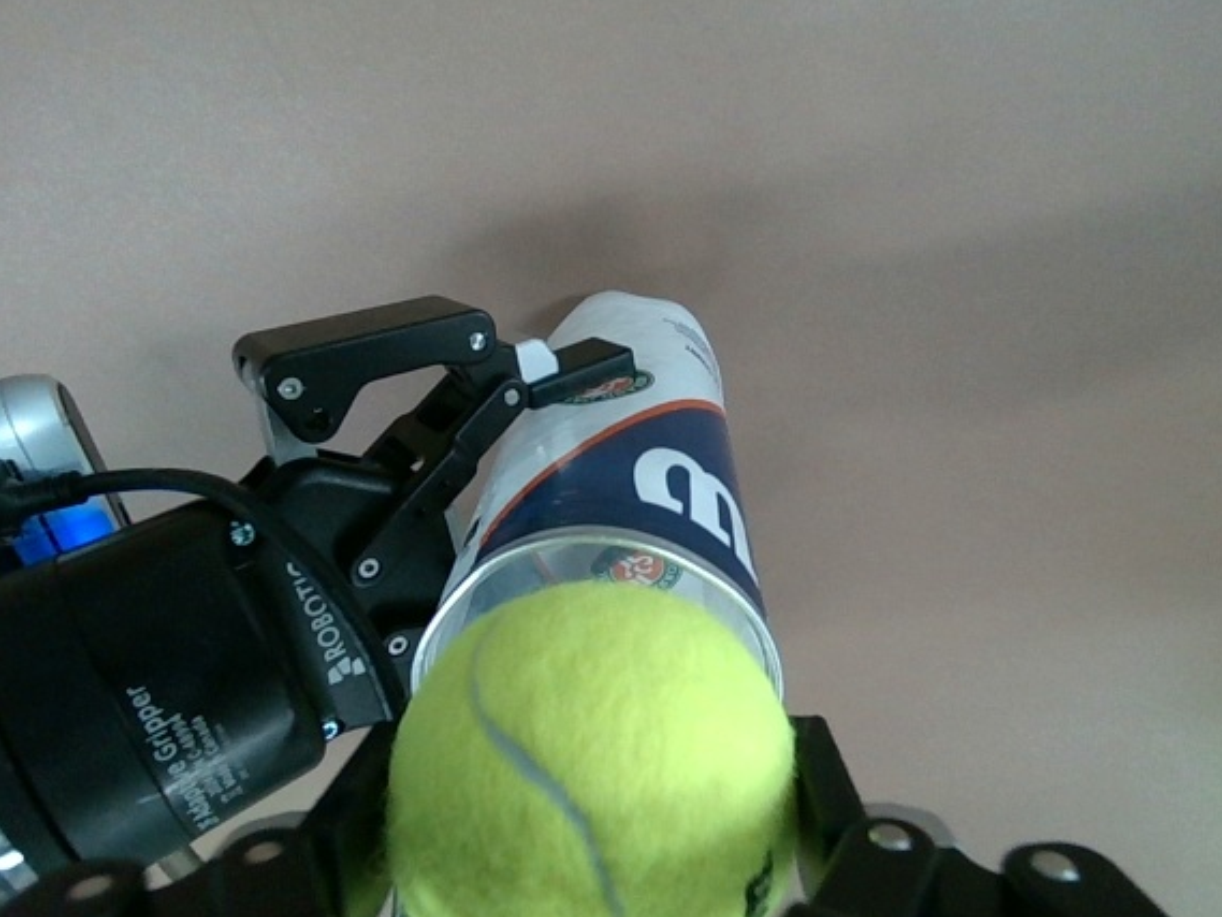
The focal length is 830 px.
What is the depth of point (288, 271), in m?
0.370
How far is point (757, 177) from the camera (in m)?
0.345
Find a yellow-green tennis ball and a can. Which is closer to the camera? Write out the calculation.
Yellow-green tennis ball: at (591, 780), depth ≈ 11.4 cm
Can: at (611, 486), depth ≈ 17.3 cm
Depths: 11.4 < 17.3
Answer: yellow-green tennis ball
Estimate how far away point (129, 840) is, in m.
0.161
